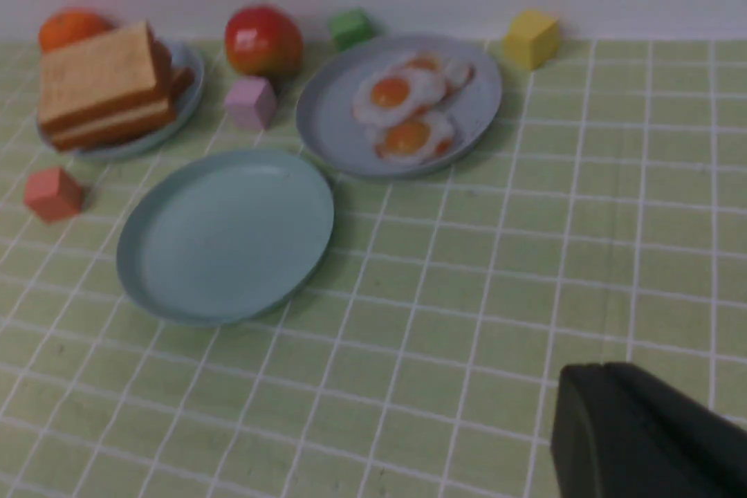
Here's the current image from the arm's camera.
Prompt: The camera defines the axes x right, y down, z forward. What's the position of the toast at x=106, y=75 relative to it in centimetres?
Response: (-23.6, -17.8, 60.6)

